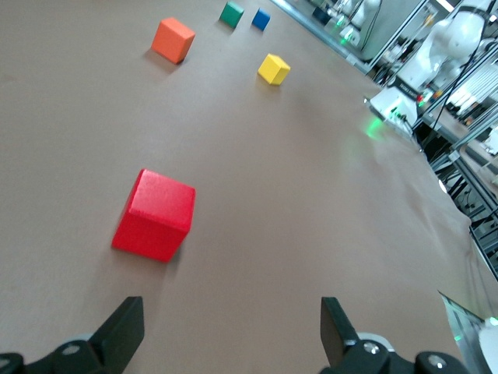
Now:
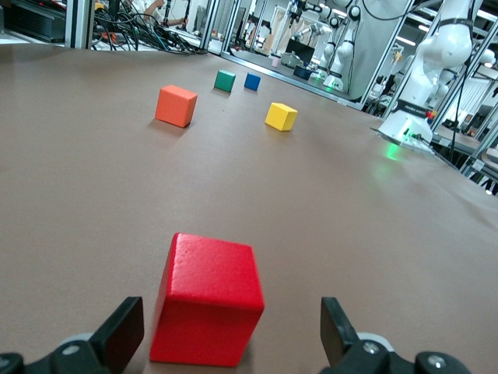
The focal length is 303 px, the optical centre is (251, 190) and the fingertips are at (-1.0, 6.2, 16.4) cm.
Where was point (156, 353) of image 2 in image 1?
[115, 243]
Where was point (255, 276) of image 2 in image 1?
[190, 210]
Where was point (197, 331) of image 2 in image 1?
[144, 235]
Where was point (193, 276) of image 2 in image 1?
[147, 201]
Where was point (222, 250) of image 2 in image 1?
[172, 188]
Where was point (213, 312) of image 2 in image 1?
[156, 226]
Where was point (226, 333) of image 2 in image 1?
[162, 240]
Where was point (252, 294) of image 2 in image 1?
[184, 221]
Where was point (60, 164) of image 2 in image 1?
[59, 82]
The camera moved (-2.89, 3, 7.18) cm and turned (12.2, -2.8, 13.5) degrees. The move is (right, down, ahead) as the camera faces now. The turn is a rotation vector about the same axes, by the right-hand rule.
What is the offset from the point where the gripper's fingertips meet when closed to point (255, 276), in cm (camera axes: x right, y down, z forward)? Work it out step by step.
Same point in image 1: (190, 210)
Lens distortion: small
With the camera's turn undone = (190, 210) rotated by (-12.2, 2.8, -13.5) degrees = (217, 288)
Parallax in x = 217 - 255 = -38 px
Pixels from centre = 217 - 251 = -34 px
Depth = (focal length * move right - pixels from centre * move ahead) / parallax = (303 * (-2.89) - (-34) * 7.18) / (-38) = (-875.67 - (-244.12)) / (-38) = -631.55 / (-38) = 16.6 cm
Right of the camera = (x - centre x) * depth / focal length = (255 - 251) * 16.6 / 303 = 0.2 cm
Down from the camera = (y - centre y) * depth / focal length = (276 - 190) * 16.6 / 303 = 4.7 cm
From the fingertips = (right, down, depth) - fingertips = (0.2, 4.7, 16.6) - (-1.0, 6.2, 16.4) = (1.2, -1.5, 0.2) cm
Would the fingertips close on that exact spot? maybe
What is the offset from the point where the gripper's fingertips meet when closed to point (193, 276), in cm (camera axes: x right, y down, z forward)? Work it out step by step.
Same point in image 1: (147, 201)
Lens distortion: small
With the camera's turn undone = (147, 201) rotated by (-12.2, 2.8, -13.5) degrees = (173, 289)
Parallax in x = 173 - 193 = -20 px
Pixels from centre = 173 - 251 = -78 px
Depth = (focal length * move right - pixels from centre * move ahead) / parallax = (303 * (-2.89) - (-78) * 7.18) / (-20) = (-875.67 - (-560.04)) / (-20) = -315.63 / (-20) = 15.8 cm
Right of the camera = (x - centre x) * depth / focal length = (193 - 251) * 15.8 / 303 = -3.0 cm
Down from the camera = (y - centre y) * depth / focal length = (276 - 190) * 15.8 / 303 = 4.5 cm
From the fingertips = (right, down, depth) - fingertips = (-3.0, 4.5, 15.8) - (-1.0, 6.2, 16.4) = (-2.0, -1.7, -0.6) cm
Would the fingertips close on that exact spot? no
